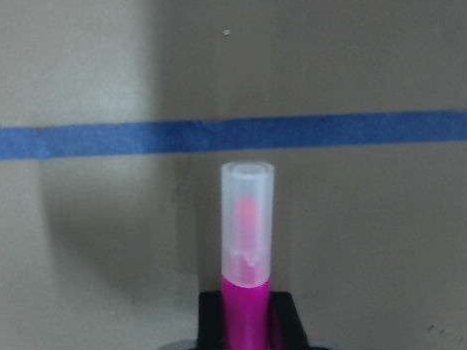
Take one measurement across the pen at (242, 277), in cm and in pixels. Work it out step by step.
Real span: about 1.5 cm
Endpoints: (222, 277), (269, 277)
Span in the image = 269 - 222 = 47 px
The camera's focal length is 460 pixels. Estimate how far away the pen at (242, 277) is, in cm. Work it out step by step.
Depth = focal length * real span / span in the image = 460 * 1.5 / 47 = 14.7 cm
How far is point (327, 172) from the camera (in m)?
0.15
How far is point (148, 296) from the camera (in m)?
0.15
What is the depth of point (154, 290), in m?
0.15
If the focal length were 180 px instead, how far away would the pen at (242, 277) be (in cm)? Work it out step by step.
Depth = focal length * real span / span in the image = 180 * 1.5 / 47 = 5.7 cm
